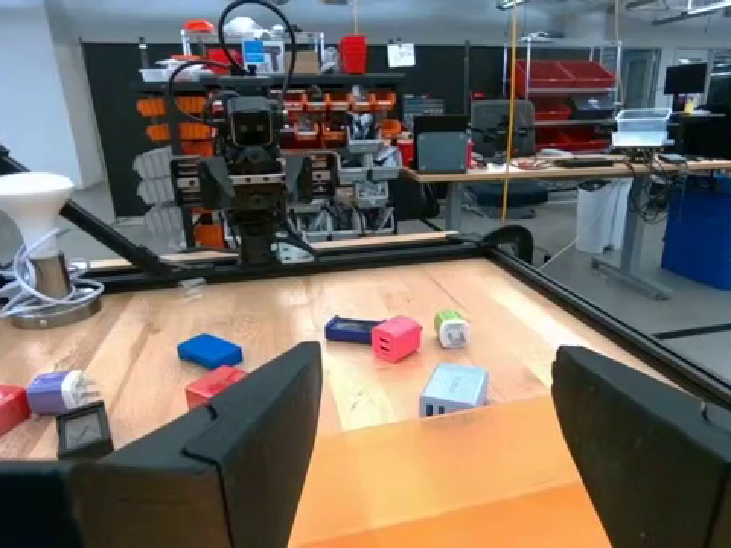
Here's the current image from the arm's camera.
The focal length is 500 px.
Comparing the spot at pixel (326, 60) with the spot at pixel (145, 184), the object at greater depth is the spot at pixel (145, 184).
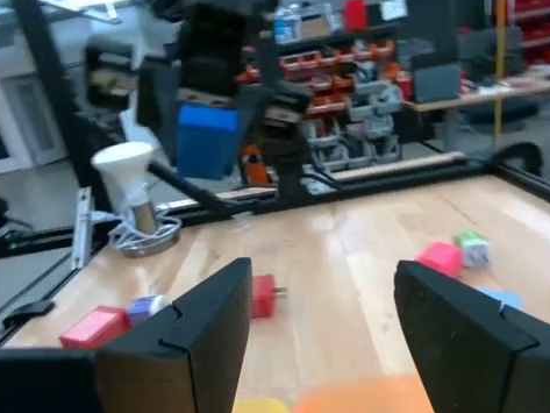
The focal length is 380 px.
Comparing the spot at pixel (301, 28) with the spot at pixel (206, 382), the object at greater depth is the spot at pixel (301, 28).
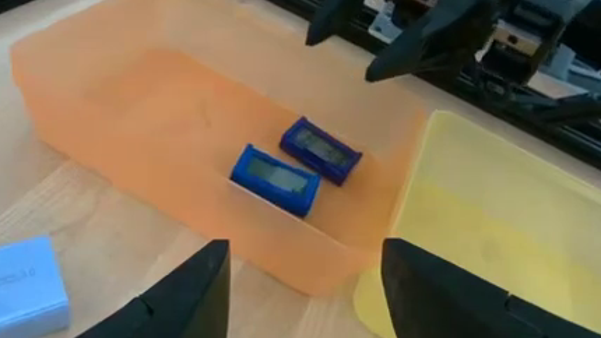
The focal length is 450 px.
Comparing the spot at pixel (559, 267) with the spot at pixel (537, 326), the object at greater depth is the spot at pixel (559, 267).
